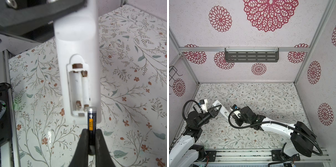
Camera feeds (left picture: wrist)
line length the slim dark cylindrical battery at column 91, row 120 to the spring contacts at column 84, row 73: 48 millimeters.
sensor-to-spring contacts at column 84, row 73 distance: 108 millimeters.
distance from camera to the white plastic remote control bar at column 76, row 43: 97 millimeters.
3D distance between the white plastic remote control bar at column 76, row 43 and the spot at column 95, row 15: 31 millimeters.
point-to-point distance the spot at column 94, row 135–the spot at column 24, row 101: 315 millimeters.
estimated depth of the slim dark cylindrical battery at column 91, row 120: 86 millimeters.
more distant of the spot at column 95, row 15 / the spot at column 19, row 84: The spot at column 19, row 84.
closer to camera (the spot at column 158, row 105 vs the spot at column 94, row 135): The spot at column 94, row 135.
